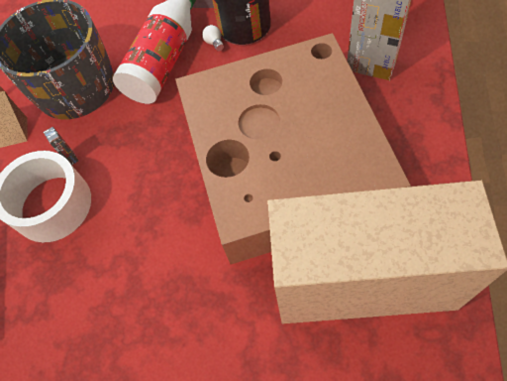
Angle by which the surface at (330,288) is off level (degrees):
90°
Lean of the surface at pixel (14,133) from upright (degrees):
35°
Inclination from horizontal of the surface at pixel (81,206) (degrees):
90°
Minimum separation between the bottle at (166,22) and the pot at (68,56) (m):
0.015 meters
